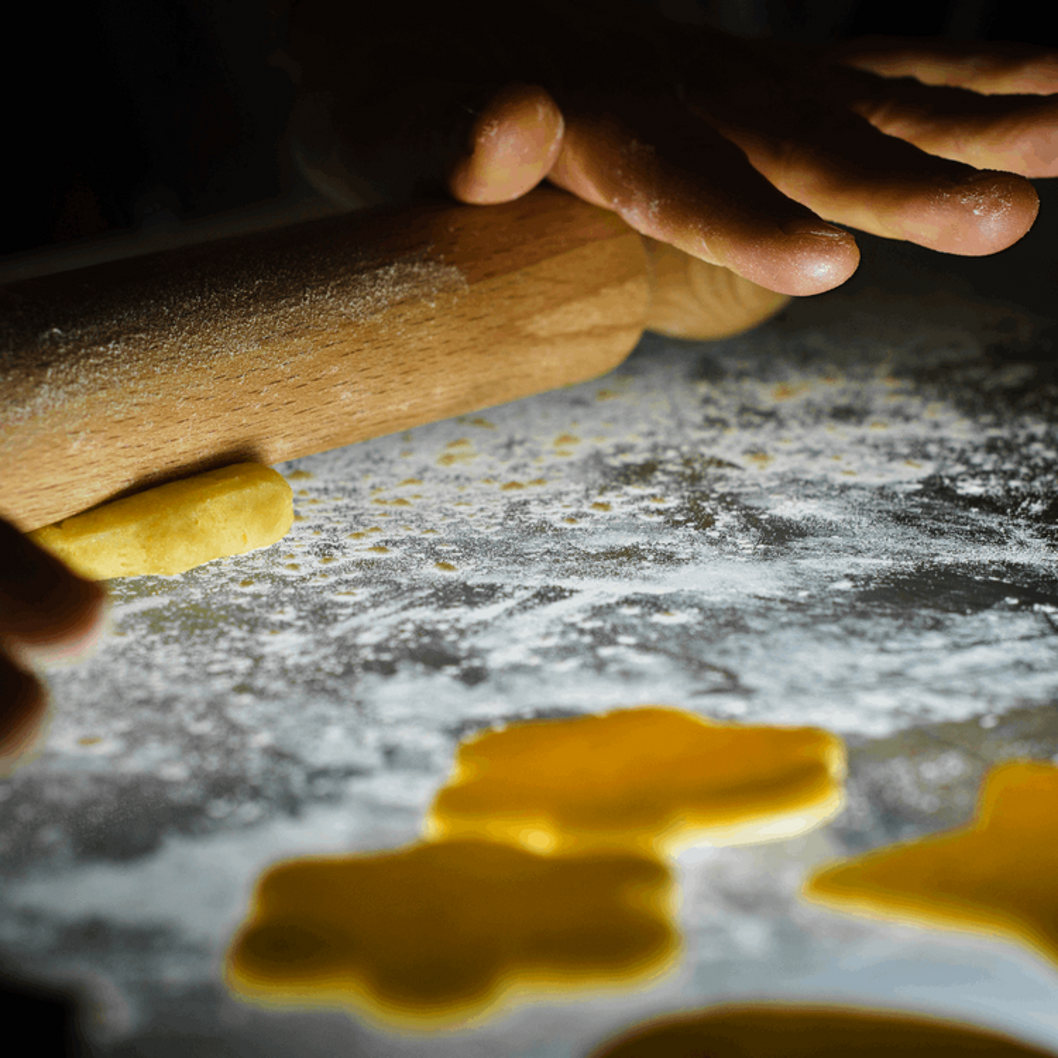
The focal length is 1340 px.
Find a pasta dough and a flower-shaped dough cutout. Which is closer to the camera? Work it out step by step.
Pasta dough: at (177, 525), depth ≈ 28.4 cm
Flower-shaped dough cutout: at (452, 928), depth ≈ 21.1 cm
Comparison: 21.1 < 28.4
Answer: flower-shaped dough cutout
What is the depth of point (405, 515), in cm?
31.4
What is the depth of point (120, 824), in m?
0.228
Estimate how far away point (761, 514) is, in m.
0.311
